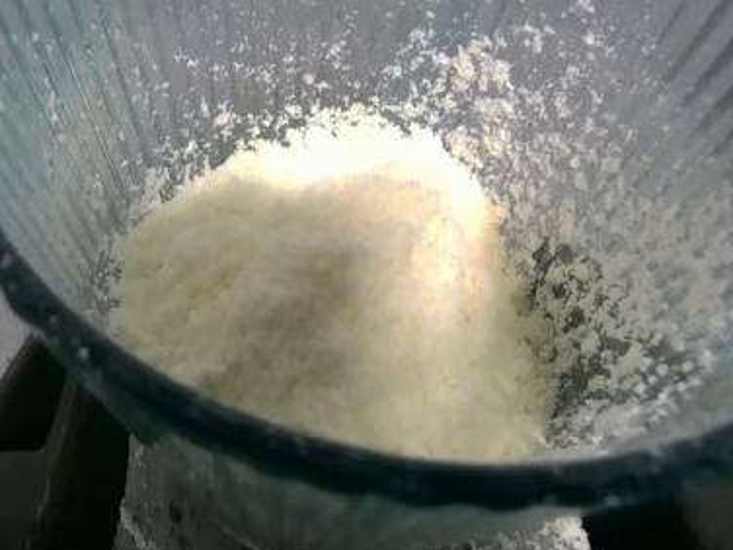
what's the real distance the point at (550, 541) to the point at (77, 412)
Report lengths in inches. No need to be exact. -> roughly 4 in
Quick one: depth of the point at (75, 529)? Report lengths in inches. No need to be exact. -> roughly 3 in
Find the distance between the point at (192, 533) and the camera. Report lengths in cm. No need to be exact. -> roughly 13 cm
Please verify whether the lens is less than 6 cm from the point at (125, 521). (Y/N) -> N
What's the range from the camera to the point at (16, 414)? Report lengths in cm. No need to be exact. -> roughly 8 cm
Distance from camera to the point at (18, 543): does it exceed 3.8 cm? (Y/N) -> Y
